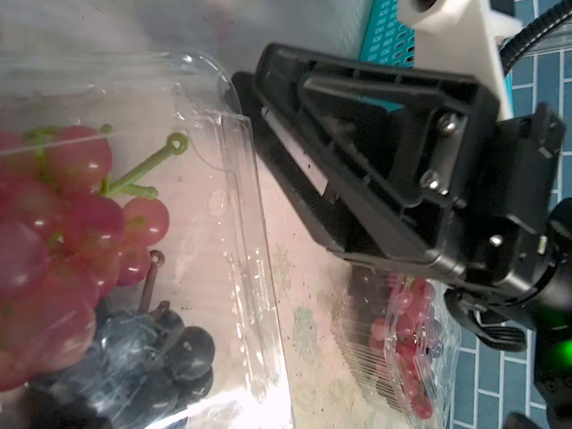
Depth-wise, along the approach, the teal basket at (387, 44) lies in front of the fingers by 30.3 cm.
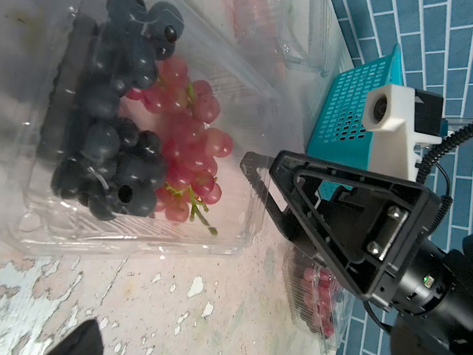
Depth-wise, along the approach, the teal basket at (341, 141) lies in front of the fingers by 32.8 cm.
